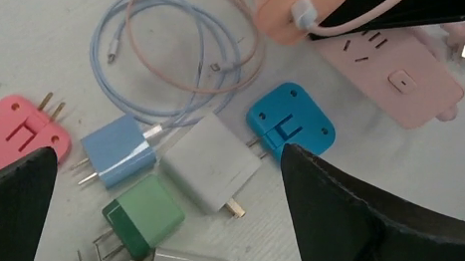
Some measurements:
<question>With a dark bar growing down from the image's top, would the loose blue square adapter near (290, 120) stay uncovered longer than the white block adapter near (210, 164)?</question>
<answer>no</answer>
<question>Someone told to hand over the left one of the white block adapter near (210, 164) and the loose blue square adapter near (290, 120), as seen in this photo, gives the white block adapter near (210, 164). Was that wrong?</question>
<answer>no</answer>
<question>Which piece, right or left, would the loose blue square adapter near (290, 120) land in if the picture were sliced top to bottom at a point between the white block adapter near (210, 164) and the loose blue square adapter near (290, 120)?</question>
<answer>right</answer>
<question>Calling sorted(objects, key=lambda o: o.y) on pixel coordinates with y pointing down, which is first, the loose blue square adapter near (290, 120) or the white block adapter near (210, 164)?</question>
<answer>the loose blue square adapter</answer>
